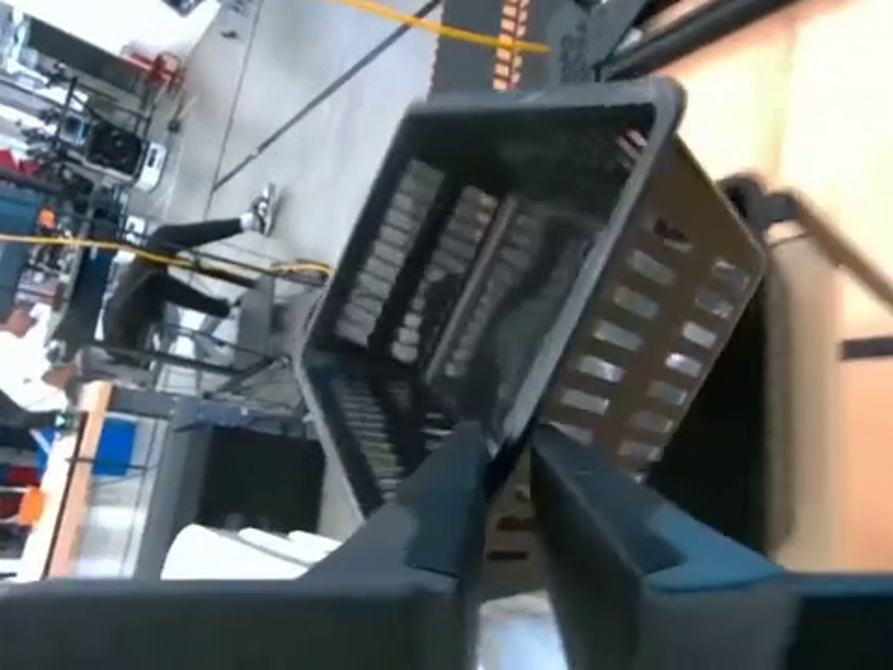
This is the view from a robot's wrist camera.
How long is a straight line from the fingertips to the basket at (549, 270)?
9.9 cm

